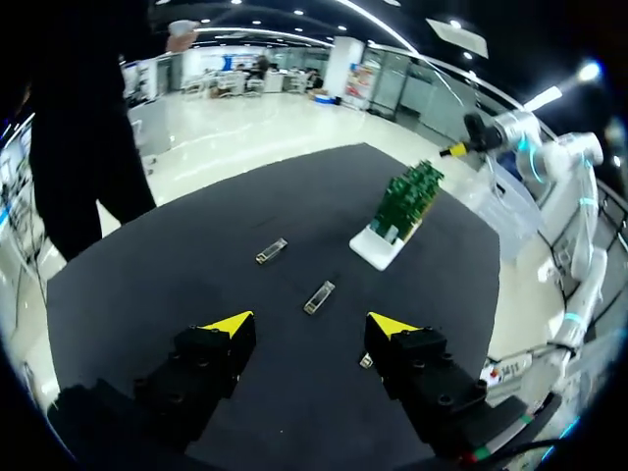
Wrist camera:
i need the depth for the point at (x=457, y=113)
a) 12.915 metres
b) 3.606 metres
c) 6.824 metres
b
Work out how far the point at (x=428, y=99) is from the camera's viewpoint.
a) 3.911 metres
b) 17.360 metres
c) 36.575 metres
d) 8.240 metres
a
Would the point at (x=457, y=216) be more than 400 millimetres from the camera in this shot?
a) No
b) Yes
b
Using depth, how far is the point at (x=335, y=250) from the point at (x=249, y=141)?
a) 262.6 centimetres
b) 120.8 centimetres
a
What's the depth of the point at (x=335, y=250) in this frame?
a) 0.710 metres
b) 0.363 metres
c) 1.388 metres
b
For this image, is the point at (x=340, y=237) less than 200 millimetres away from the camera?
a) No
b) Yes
a
